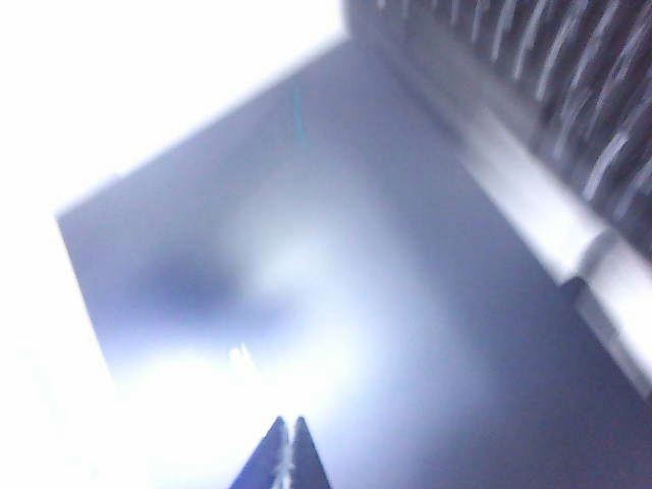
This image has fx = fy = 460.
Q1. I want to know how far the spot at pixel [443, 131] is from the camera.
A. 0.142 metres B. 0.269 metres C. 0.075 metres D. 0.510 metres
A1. B

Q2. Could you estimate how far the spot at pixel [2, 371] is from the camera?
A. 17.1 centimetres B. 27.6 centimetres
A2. B

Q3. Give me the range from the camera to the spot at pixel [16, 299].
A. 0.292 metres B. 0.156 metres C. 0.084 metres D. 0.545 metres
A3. A

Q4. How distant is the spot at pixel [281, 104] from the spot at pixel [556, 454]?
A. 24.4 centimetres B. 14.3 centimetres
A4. A

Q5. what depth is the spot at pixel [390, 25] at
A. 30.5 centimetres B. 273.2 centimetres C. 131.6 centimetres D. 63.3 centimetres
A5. A

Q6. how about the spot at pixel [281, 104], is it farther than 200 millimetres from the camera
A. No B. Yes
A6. B

